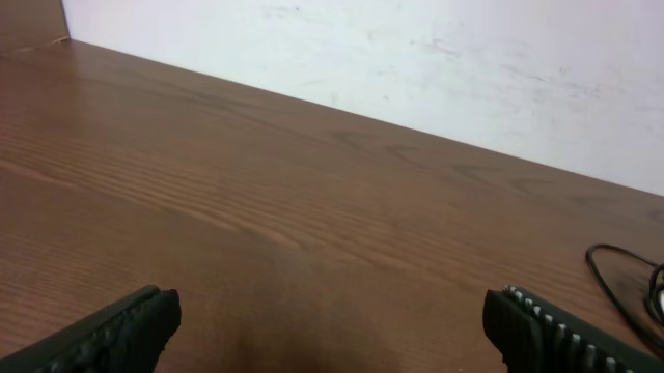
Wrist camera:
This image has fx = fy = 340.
How much farther the point at (92, 18) is than the point at (115, 134) from the camera: 6.9 in.
Seen from the camera, the point at (457, 351) lies at a depth of 10.8 in.
Of the point at (591, 228) and the point at (224, 24), the lower depth value goes to the point at (591, 228).
Along the camera's viewing axis, the point at (554, 202) is 20.1 in out.
Seen from the camera, the point at (259, 102) lies at a depth of 22.3 in.
